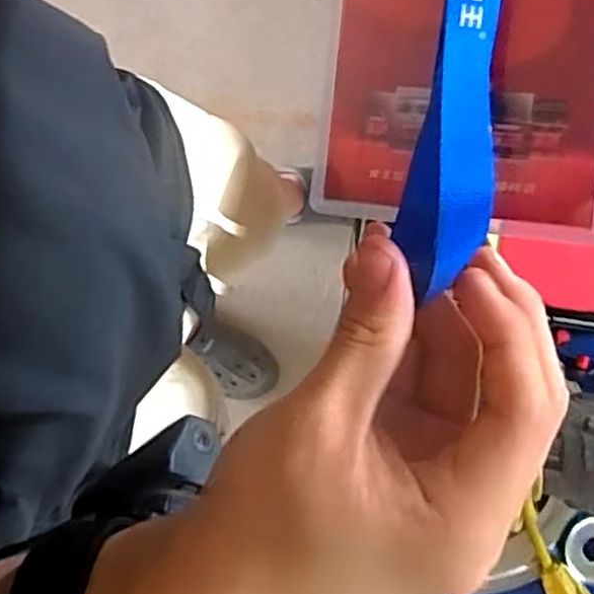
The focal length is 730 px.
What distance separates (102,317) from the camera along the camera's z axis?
14.87 inches

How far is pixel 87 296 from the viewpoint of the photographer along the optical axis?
359 millimetres

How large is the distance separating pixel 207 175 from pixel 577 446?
368mm

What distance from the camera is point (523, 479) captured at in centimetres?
19.7

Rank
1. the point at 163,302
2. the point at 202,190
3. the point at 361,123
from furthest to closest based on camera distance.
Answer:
the point at 202,190 → the point at 163,302 → the point at 361,123

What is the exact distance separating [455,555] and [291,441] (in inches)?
2.05

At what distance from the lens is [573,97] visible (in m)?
0.21

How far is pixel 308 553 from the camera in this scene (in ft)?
0.68

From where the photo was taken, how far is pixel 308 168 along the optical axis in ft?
4.47

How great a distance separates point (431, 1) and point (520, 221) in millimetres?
78

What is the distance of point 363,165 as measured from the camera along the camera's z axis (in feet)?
0.79

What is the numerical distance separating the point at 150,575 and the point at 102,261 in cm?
16.9

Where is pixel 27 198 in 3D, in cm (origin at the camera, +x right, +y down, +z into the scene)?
(-11.2, -4.3, 30.9)

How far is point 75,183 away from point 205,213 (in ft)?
0.90

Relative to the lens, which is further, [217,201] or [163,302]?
[217,201]

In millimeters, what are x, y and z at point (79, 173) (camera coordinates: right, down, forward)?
(-104, -60, 350)

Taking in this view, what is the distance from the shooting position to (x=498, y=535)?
19.7 cm

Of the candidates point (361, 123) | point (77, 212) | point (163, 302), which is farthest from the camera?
point (163, 302)

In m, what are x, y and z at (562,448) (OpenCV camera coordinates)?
(0.199, 0.110, 0.560)

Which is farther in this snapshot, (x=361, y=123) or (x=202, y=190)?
(x=202, y=190)

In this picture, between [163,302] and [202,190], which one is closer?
[163,302]

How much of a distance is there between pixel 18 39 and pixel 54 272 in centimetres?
10.7

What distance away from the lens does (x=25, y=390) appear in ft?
1.10
